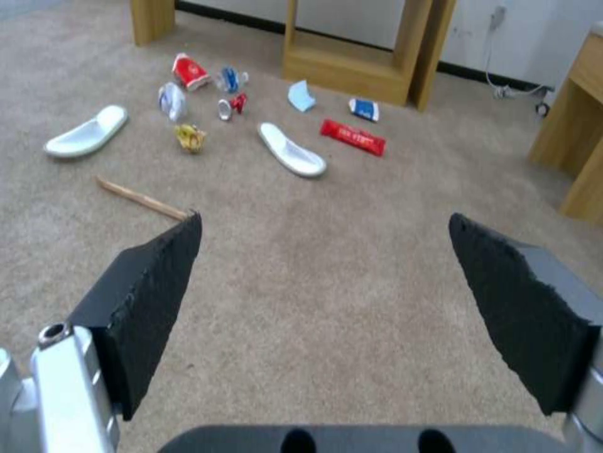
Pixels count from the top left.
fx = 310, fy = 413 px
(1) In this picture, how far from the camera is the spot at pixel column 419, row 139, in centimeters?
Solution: About 118.3 cm
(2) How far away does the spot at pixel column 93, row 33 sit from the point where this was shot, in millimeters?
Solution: About 1383 mm
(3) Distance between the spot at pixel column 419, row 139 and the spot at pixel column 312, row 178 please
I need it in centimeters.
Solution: About 54.7 cm
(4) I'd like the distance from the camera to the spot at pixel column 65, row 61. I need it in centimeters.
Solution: About 114.3 cm
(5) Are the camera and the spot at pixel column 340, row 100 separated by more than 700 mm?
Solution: Yes
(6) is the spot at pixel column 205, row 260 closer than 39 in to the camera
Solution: Yes
